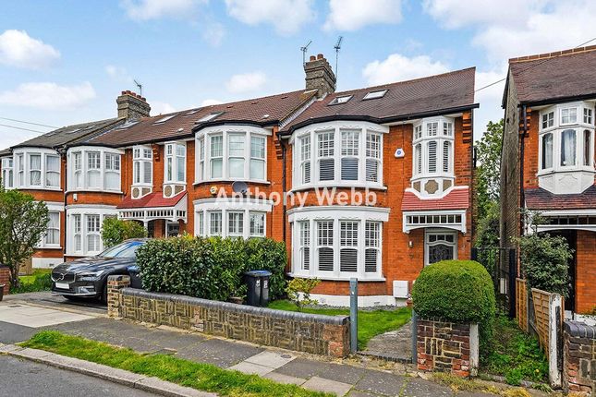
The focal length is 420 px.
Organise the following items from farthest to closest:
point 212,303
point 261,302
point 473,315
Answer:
1. point 261,302
2. point 212,303
3. point 473,315

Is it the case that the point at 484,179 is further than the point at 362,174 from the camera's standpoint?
Yes

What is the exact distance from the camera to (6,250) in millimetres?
13016

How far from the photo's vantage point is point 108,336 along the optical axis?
7.72 metres

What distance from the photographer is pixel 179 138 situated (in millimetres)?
17281

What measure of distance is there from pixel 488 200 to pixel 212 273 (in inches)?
1118

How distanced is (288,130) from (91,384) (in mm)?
10528

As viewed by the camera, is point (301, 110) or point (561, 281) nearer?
point (561, 281)

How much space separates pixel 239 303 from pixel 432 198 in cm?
650

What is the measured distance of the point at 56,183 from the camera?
71.1 feet

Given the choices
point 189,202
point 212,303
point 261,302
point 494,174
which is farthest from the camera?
point 494,174

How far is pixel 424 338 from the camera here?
6.03 meters

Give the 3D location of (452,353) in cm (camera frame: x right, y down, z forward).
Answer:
(217, 218, 585)

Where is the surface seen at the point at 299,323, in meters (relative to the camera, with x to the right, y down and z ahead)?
(0.03, 2.09, 6.95)

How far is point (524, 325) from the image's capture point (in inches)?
329

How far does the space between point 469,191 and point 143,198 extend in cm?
1323

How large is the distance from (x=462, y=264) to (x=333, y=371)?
2.61 metres

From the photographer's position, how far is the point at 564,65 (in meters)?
13.0

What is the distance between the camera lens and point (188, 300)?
8266 millimetres

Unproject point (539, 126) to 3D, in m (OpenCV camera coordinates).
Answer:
(6.57, -1.95, 11.31)

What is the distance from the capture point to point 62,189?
21.6 meters

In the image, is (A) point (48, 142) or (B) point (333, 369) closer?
(B) point (333, 369)

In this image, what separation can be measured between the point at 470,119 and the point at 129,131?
16.7 metres
